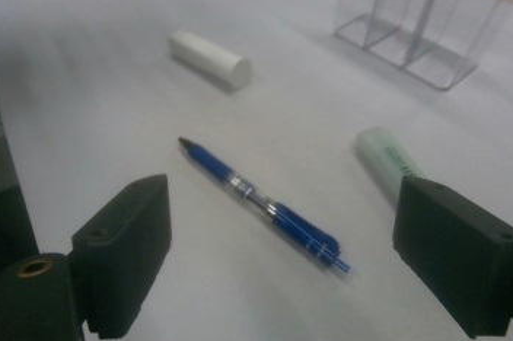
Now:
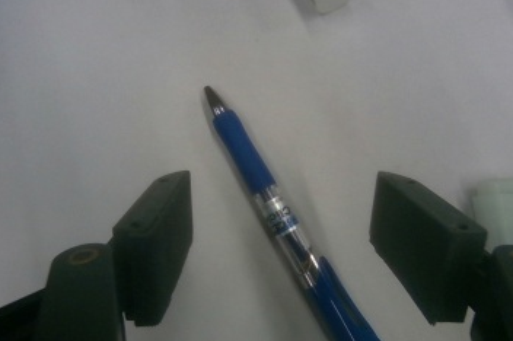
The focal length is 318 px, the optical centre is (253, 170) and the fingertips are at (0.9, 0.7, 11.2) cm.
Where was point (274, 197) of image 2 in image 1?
[233, 178]
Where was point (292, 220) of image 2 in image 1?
[247, 186]
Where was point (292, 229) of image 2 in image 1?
[248, 191]
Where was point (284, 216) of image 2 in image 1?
[242, 185]
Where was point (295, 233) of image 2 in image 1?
[252, 194]
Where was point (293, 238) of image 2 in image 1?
[252, 197]
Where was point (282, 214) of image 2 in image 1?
[240, 185]
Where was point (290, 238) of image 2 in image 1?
[250, 198]
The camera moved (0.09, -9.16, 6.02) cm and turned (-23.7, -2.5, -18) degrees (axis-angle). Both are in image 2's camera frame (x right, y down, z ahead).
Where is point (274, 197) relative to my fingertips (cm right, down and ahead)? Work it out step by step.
Match in image 1: (233, 178)
Lens distortion: small
Corrected for the turn = (233, 178) rotated by (23.7, 2.5, 18) degrees = (266, 37)
Parallax in y = 37 - 197 = -160 px
Pixels from centre = 37 - 170 = -133 px
Depth = (focal length * move down - pixels from centre * move ahead) / parallax = (318 * (-9.16) - (-133) * 6.02) / (-160) = (-2912.88 - (-800.66)) / (-160) = -2112.22 / (-160) = 13.2 cm
Right of the camera = (x - centre x) * depth / focal length = (274 - 253) * 13.2 / 318 = 0.9 cm
Down from the camera = (y - centre y) * depth / focal length = (197 - 170) * 13.2 / 318 = 1.1 cm
Offset = (right, down, depth) - fingertips = (0.9, 1.1, 13.2) - (0.9, 0.7, 11.2) = (0.0, 0.4, 2.0) cm
Is that point where the fingertips would close? no
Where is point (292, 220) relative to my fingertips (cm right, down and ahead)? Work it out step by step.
Match in image 1: (247, 186)
Lens distortion: small
Corrected for the turn = (247, 186) rotated by (23.7, 2.5, 18) degrees = (278, 51)
Parallax in y = 51 - 220 = -169 px
Pixels from centre = 51 - 170 = -119 px
Depth = (focal length * move down - pixels from centre * move ahead) / parallax = (318 * (-9.16) - (-119) * 6.02) / (-169) = (-2912.88 - (-716.38)) / (-169) = -2196.5 / (-169) = 13.0 cm
Right of the camera = (x - centre x) * depth / focal length = (292 - 253) * 13.0 / 318 = 1.6 cm
Down from the camera = (y - centre y) * depth / focal length = (220 - 170) * 13.0 / 318 = 2.0 cm
Offset = (right, down, depth) - fingertips = (1.6, 2.0, 13.0) - (0.9, 0.7, 11.2) = (0.7, 1.3, 1.8) cm
Is that point where the fingertips would close? no
